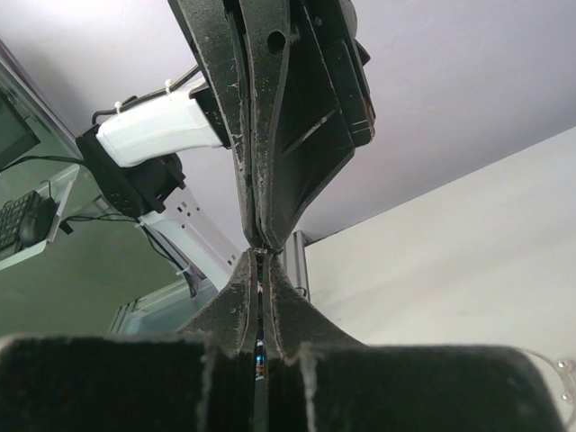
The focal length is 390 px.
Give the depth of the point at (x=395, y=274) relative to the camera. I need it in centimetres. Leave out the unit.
67.9
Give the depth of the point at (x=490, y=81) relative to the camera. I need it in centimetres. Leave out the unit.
74.4
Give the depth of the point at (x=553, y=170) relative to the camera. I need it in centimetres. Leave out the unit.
68.3
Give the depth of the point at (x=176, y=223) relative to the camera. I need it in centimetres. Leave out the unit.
49.8
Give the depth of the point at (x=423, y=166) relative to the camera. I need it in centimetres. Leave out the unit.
83.7
